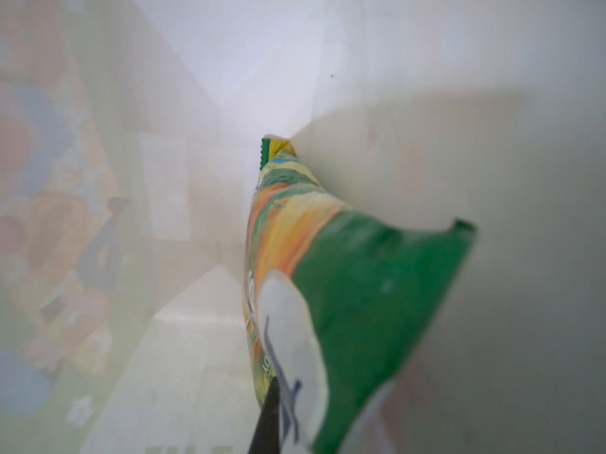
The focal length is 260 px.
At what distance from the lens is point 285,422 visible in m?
0.061

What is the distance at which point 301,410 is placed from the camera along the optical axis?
0.060 meters

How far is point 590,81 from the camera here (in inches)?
3.18

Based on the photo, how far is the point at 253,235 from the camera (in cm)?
10.2

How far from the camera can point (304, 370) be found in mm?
61

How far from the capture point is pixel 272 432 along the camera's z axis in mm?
61

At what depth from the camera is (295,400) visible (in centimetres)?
6.1

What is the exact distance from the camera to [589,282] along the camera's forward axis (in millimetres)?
85

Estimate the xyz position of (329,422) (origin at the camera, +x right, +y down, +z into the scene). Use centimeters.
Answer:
(0.6, 4.2, 5.6)

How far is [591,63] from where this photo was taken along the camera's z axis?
3.18 inches

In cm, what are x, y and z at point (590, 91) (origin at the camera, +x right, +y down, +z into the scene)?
(8.0, -3.5, 8.1)
